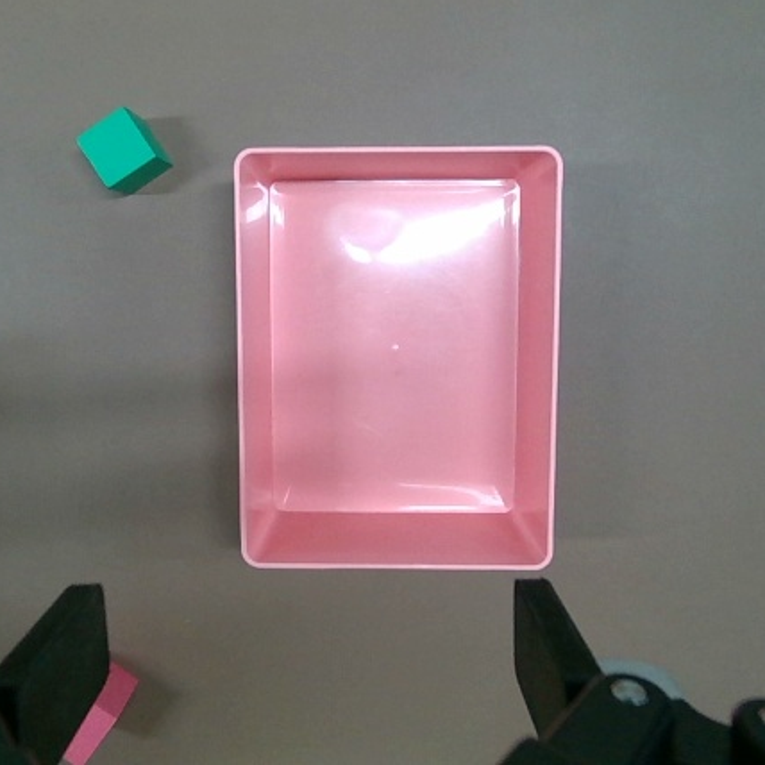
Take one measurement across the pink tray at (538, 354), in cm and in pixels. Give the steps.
True size: about 24.7 cm
Opposite edges: (238, 358), (558, 358)
Size in the image = 558 - 238 = 320 px
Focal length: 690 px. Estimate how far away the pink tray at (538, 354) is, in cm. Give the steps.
Distance from the camera = focal length * true size / size in the image = 690 * 24.7 / 320 = 53.3 cm
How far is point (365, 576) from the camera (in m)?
0.638
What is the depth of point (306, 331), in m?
0.619
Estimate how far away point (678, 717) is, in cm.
10.0
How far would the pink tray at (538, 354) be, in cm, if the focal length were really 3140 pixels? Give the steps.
Distance from the camera = focal length * true size / size in the image = 3140 * 24.7 / 320 = 242.4 cm
